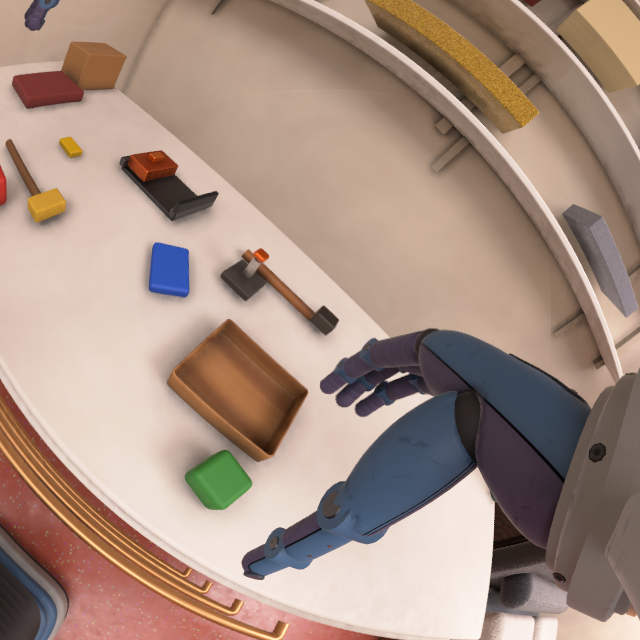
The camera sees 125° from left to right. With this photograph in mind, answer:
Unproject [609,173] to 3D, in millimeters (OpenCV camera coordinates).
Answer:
(973, -493, 551)

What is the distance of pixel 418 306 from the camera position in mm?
1103

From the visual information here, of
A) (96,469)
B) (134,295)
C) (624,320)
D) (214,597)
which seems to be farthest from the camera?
(624,320)

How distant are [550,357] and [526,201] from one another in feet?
2.34

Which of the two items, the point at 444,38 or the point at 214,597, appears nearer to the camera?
the point at 444,38

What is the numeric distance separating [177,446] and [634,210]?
1339 millimetres

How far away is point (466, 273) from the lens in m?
0.97

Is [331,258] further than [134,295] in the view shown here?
Yes

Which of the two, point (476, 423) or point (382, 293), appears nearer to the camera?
point (476, 423)

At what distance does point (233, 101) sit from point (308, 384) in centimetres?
111.3

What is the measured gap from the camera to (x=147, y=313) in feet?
1.11

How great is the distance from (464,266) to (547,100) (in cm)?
68.8

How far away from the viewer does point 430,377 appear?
0.11 meters

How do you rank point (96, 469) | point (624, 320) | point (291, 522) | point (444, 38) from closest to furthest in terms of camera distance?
1. point (96, 469)
2. point (291, 522)
3. point (444, 38)
4. point (624, 320)

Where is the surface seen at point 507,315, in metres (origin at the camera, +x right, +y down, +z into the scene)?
(0.726, -0.017, 0.980)

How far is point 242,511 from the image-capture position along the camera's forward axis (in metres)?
0.28

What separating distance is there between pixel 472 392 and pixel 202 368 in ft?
1.10

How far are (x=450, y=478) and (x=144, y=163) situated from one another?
610 mm

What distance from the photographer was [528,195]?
0.58 meters

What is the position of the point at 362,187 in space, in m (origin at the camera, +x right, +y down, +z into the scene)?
(0.148, -0.462, 0.947)

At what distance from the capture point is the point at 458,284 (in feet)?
3.28

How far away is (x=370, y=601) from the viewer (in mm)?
277

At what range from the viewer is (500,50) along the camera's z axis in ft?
1.71
